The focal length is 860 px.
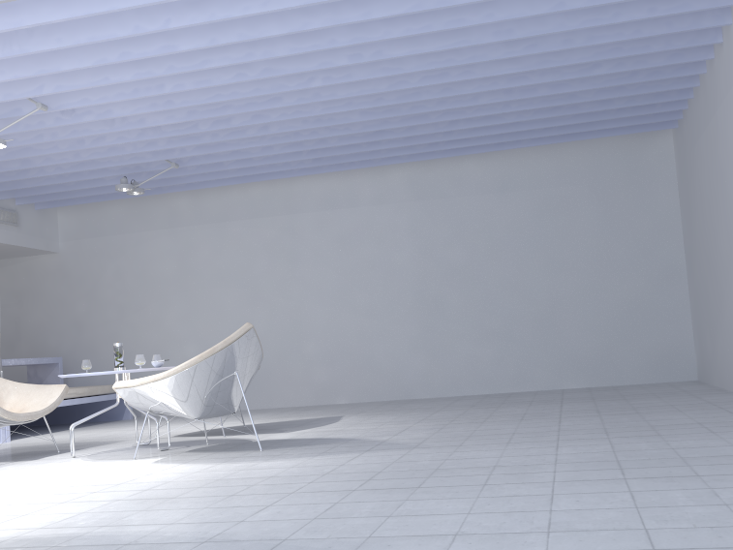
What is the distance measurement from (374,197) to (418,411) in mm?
2955

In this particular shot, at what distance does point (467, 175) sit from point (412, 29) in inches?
156

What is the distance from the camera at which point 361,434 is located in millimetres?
5552

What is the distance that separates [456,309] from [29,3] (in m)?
5.50

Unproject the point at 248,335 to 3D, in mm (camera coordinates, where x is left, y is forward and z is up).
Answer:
(698, 5069, -358)

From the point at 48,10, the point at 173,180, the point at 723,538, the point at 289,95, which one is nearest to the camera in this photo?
the point at 723,538

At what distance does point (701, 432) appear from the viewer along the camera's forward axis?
4240 mm

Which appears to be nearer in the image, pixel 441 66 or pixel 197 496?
pixel 197 496

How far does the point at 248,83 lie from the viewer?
632 cm

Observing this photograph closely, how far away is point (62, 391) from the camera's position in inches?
236

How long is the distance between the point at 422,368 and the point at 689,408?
387cm

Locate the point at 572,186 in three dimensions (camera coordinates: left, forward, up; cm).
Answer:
(-214, 893, 92)

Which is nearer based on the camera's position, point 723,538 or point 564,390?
point 723,538

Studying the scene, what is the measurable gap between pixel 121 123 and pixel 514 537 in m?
5.57

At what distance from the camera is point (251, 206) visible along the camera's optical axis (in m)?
9.73

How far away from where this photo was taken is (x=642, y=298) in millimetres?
8684

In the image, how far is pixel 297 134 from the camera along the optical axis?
25.2 ft

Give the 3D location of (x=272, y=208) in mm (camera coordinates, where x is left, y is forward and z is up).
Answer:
(1055, 9664, 744)

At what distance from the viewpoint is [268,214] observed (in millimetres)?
9672

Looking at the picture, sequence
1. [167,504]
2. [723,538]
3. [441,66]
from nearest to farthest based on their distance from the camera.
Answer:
[723,538], [167,504], [441,66]

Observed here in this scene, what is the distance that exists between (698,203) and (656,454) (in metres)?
4.49

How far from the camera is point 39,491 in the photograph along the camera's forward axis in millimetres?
3964

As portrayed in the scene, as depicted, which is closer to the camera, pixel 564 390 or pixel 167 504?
pixel 167 504
